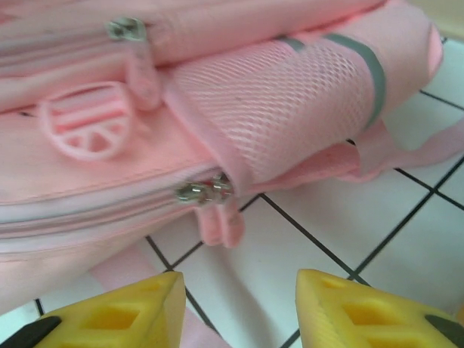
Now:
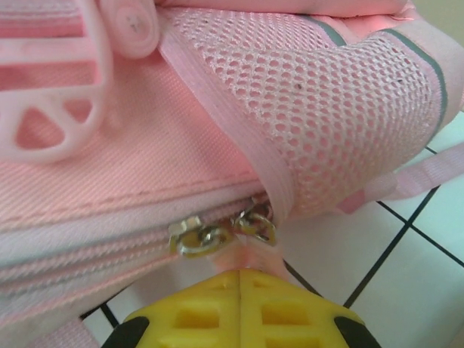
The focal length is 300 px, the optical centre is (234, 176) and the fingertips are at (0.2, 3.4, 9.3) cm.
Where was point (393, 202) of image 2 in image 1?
[414, 170]
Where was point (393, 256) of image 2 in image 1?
[415, 219]
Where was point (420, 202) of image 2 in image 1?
[448, 170]
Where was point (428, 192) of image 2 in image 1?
[459, 159]
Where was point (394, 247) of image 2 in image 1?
[416, 211]
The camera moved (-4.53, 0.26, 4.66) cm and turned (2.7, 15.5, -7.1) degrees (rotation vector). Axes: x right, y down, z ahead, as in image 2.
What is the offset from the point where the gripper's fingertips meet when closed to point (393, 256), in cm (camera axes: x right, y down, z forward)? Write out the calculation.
Same point in image 1: (415, 219)
Lens distortion: small
With the camera's turn undone = (415, 219) rotated by (-2.7, -15.5, 7.1) degrees = (312, 243)
Parallax in x = 312 - 393 = -81 px
Pixels from centre = 312 - 234 = 78 px
Depth = (focal length * move right - pixels from centre * move ahead) / parallax = (300 * (-4.53) - 78 * 4.66) / (-81) = (-1359 - 363.48) / (-81) = -1722.48 / (-81) = 21.3 cm
Right of the camera: about 11.5 cm
Down from the camera: about 5.7 cm
Offset = (right, down, depth) - fingertips = (11.5, 5.7, 21.3) - (0.2, 3.4, 9.3) = (11.3, 2.3, 12.0) cm
If I closed now, would that point be between the fingertips? no
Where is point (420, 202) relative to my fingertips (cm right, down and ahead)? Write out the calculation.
Same point in image 1: (448, 170)
Lens distortion: small
With the camera's turn undone = (448, 170) rotated by (-2.7, -15.5, 7.1) degrees = (342, 202)
Parallax in x = 342 - 420 = -78 px
Pixels from centre = 342 - 234 = 108 px
Depth = (focal length * move right - pixels from centre * move ahead) / parallax = (300 * (-4.53) - 108 * 4.66) / (-78) = (-1359 - 503.28) / (-78) = -1862.28 / (-78) = 23.9 cm
Right of the camera: about 15.1 cm
Down from the camera: about 2.1 cm
Offset = (right, down, depth) - fingertips = (15.1, 2.1, 23.9) - (0.2, 3.4, 9.3) = (14.9, -1.3, 14.6) cm
If I closed now, would that point be between the fingertips? no
